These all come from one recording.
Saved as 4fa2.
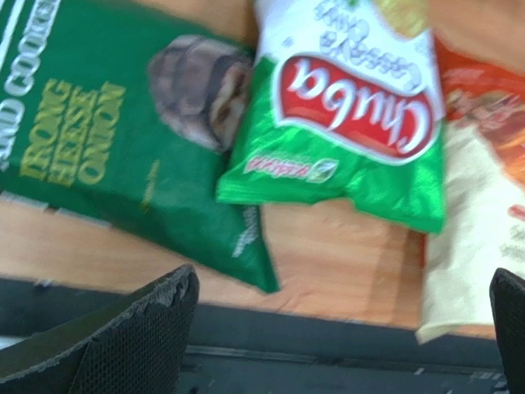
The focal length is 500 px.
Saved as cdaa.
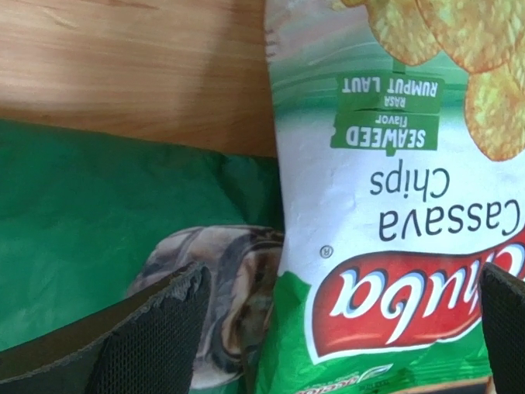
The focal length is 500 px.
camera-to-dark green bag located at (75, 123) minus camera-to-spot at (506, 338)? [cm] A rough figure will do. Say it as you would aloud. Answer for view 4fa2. seventeen centimetres
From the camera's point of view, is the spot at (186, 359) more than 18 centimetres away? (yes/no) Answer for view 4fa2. yes
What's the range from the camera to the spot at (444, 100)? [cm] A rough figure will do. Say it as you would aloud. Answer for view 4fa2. forty-four centimetres
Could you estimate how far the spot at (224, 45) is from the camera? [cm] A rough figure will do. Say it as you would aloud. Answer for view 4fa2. thirty-four centimetres
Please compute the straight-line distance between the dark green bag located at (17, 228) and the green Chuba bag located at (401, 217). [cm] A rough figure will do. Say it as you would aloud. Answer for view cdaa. fifteen centimetres
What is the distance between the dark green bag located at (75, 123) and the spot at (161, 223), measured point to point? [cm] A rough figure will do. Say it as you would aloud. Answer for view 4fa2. seven centimetres
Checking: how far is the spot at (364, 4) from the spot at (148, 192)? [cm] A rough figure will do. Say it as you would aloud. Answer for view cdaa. twelve centimetres
